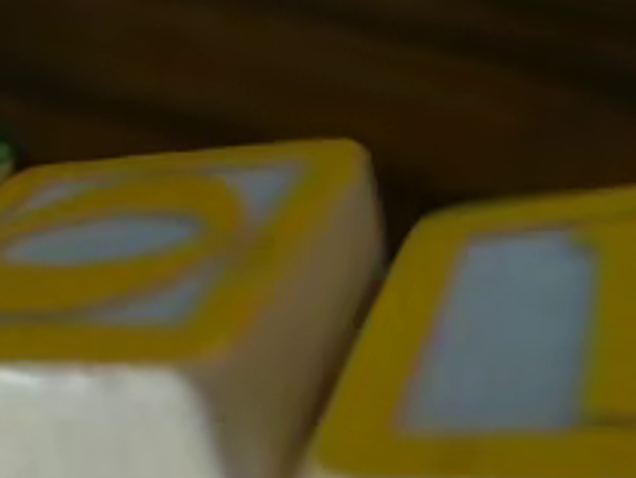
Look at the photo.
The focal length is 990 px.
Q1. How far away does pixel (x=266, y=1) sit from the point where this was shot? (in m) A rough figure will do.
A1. 0.07 m

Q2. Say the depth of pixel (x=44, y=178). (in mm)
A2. 76 mm

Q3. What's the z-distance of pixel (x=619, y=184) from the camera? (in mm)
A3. 67 mm

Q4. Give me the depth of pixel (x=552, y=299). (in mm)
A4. 56 mm

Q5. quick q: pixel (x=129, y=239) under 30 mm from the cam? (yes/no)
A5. No

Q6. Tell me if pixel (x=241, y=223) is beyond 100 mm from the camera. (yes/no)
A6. No

